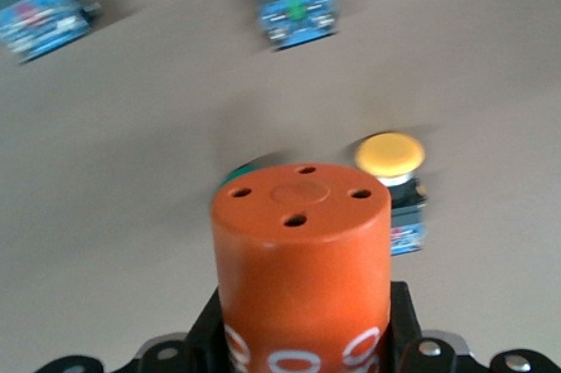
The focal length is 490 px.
[request] From which side of the photo should a sideways-moving cover start so that the yellow-capped button at pixel (392,154) stays visible longer than the orange cylinder at pixel (303,231), left or right?
[reply] left
[request] If the camera were level and pointing due south, would the yellow-capped button at pixel (392,154) be toward the east or west?
[reply] west
[request] Would the orange cylinder at pixel (303,231) need a longer hook than the yellow-capped button at pixel (392,154) to pull it in to the camera?
[reply] no
